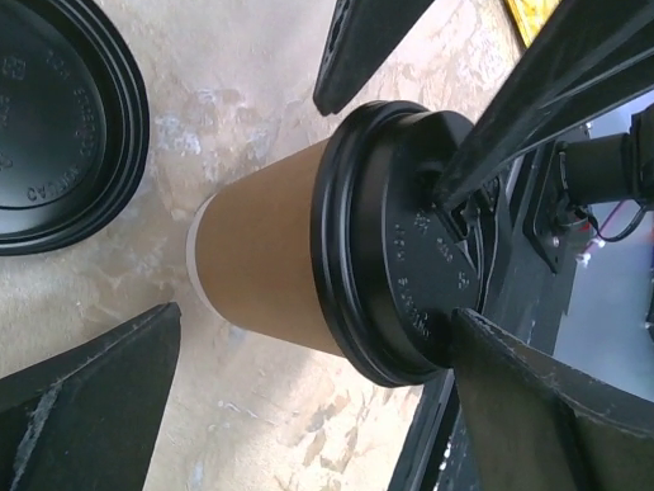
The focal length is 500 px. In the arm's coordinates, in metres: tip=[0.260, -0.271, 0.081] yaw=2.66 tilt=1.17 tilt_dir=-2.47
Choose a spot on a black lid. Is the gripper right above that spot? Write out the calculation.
Black lid: at (37, 108)
Going straight down, the gripper lands at: (312, 317)
Gap right in the image: about -0.064 m
Gap up in the image: about 0.067 m
Image right, in the arm's axes = (cos(yaw), sin(yaw)) = (cos(2.66), sin(2.66)) = (-0.886, 0.463)
Image up, in the arm's axes = (-sin(yaw), cos(yaw)) = (-0.463, -0.886)
Move = gap right * image right + gap up * image up = -0.064 * (-0.886, 0.463) + 0.067 * (-0.463, -0.886) = (0.026, -0.089) m
Goal = tip + move = (0.260, -0.271) + (0.026, -0.089) = (0.286, -0.360) m
Length of the move = sqrt(0.026^2 + (-0.089)^2) = 0.093 m
Lined up (within 0.02 m)? 0.093 >= 0.02, so no
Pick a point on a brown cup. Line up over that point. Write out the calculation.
Brown cup: at (249, 237)
Going straight down, the gripper lands at: (312, 317)
Gap right in the image: about -0.010 m
Gap up in the image: about 0.025 m
Image right, in the arm's axes = (cos(yaw), sin(yaw)) = (cos(2.66), sin(2.66)) = (-0.886, 0.463)
Image up, in the arm's axes = (-sin(yaw), cos(yaw)) = (-0.463, -0.886)
Move = gap right * image right + gap up * image up = -0.010 * (-0.886, 0.463) + 0.025 * (-0.463, -0.886) = (-0.003, -0.027) m
Goal = tip + move = (0.260, -0.271) + (-0.003, -0.027) = (0.257, -0.298) m
Length of the move = sqrt((-0.003)^2 + (-0.027)^2) = 0.027 m
Lined up already (within 0.02 m)? 0.027 >= 0.02, so no
